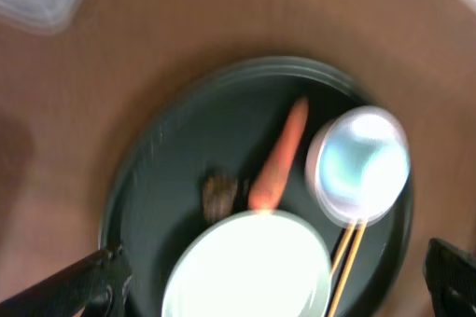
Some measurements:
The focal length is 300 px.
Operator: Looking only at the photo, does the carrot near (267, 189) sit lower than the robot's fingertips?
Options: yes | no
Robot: no
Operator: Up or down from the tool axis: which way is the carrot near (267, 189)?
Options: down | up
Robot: down
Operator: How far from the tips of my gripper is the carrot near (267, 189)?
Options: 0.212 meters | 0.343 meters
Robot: 0.212 meters
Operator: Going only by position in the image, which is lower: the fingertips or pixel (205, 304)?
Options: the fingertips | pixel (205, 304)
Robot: pixel (205, 304)
